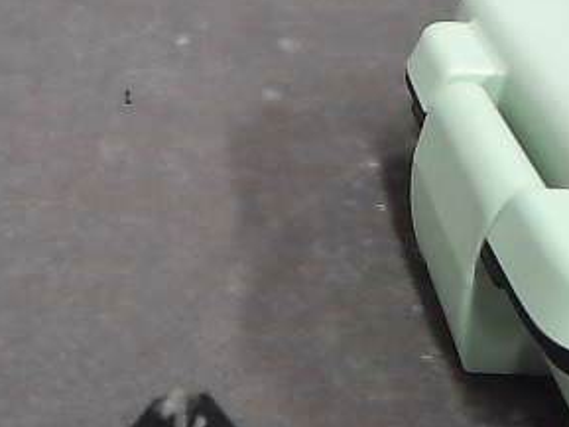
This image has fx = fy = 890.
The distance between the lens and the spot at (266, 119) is 44.9cm.
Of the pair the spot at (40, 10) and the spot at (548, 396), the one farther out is the spot at (40, 10).
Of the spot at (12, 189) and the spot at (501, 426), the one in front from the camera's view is the spot at (501, 426).
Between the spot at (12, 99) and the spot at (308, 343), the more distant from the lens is the spot at (12, 99).
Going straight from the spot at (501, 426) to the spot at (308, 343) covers 6.6cm.
